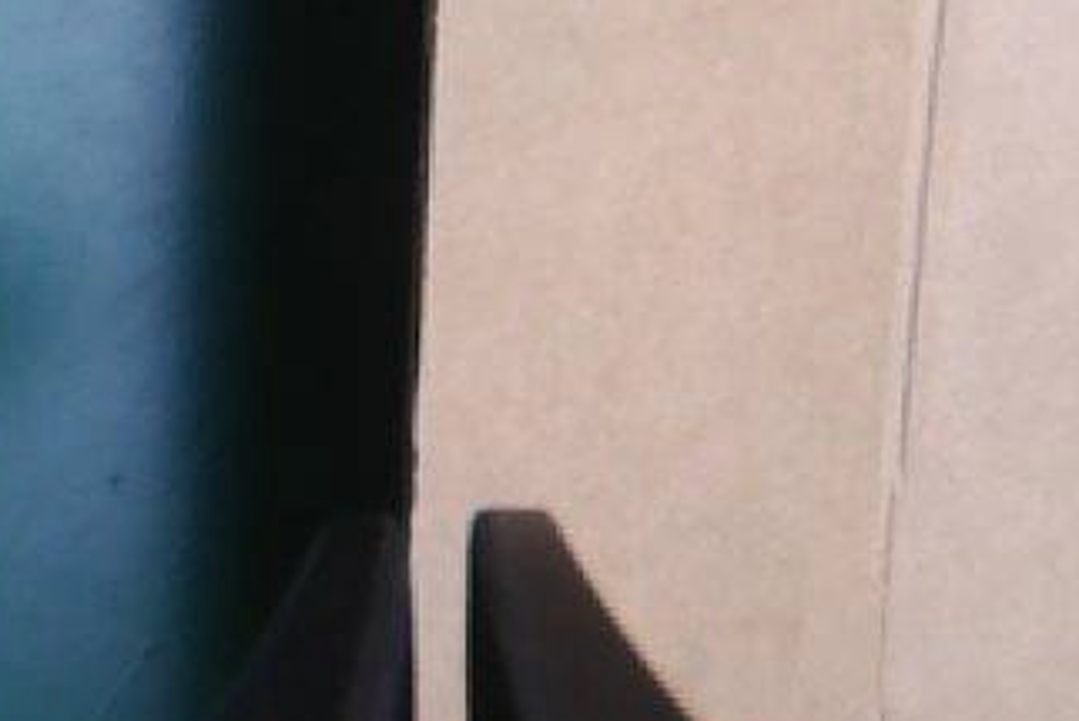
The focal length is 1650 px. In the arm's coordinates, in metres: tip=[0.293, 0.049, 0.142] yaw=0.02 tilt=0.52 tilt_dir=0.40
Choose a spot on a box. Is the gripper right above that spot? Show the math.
Box: pixel (1043, 152)
Going straight down, the gripper lands at: (132, 396)
Gap right in the image ≈ 0.136 m
Gap up in the image ≈ 0.014 m
Image right, in the arm's axes = (cos(yaw), sin(yaw)) = (cos(0.02), sin(0.02)) = (1.000, 0.020)
Image up, in the arm's axes = (-sin(yaw), cos(yaw)) = (-0.020, 1.000)
Move = gap right · image right + gap up · image up = 0.136 · (1.000, 0.020) + 0.014 · (-0.020, 1.000) = (0.136, 0.017) m
New position = tip + move = (0.293, 0.049) + (0.136, 0.017) = (0.429, 0.066) m
Length of the move = √(0.136² + 0.017²) = 0.137 m
Lined up (within 0.02 m)? 0.137 ≥ 0.02, so no
